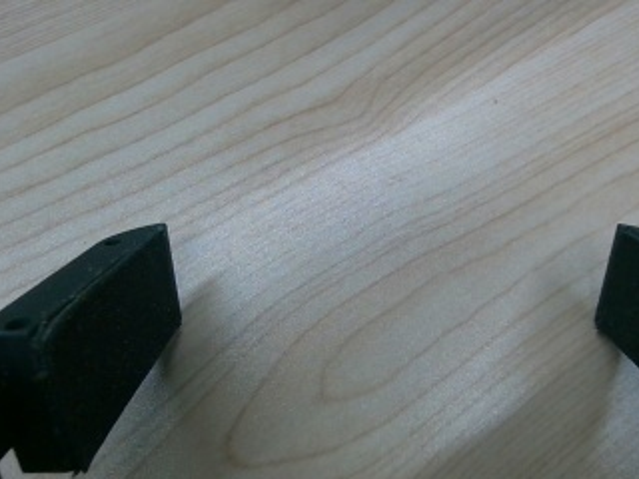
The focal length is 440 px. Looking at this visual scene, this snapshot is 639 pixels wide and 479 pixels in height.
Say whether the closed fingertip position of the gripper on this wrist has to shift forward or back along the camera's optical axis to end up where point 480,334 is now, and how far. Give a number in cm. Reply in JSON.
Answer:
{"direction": "back", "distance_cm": 1.9}

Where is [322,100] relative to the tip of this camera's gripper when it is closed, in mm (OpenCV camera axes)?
(-17, -40, 10)

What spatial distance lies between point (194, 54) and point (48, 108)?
42 millimetres

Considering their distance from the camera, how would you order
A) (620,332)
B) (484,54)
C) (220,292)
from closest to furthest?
1. (620,332)
2. (220,292)
3. (484,54)

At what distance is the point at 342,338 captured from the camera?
9.3 cm

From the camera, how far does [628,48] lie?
122 millimetres

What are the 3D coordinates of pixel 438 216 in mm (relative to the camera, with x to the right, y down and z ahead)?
(29, -6, 104)

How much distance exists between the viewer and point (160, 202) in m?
0.110

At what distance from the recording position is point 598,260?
0.096 meters

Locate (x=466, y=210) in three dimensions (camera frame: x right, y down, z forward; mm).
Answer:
(36, -7, 104)

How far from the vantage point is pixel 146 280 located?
76 millimetres

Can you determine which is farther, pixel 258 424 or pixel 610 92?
pixel 610 92

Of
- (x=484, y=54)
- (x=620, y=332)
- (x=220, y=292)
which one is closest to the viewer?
(x=620, y=332)

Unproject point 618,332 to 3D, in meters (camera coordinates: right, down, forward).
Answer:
(0.058, 0.018, 0.079)

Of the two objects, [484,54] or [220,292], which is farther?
[484,54]

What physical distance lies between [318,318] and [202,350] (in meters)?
0.026

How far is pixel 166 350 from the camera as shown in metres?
0.096

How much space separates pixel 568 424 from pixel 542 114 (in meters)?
0.079

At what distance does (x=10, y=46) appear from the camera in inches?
5.33

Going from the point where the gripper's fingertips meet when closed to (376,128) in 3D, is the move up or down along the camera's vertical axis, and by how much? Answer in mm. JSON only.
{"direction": "up", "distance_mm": 32}

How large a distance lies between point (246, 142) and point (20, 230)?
0.058m

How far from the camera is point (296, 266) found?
3.98 inches

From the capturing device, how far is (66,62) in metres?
0.132

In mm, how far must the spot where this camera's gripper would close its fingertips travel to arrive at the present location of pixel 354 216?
13

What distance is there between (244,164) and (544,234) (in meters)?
0.076

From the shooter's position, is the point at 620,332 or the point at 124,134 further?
the point at 124,134

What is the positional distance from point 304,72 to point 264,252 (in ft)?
0.184
